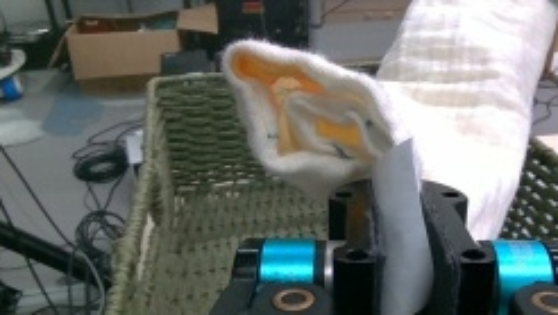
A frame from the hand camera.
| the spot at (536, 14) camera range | 25.2 cm |
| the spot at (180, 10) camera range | 287.8 cm |
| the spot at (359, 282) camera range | 7.6 cm |
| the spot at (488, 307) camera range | 7.3 cm |
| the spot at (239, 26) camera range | 282.3 cm |
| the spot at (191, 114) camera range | 45.5 cm |
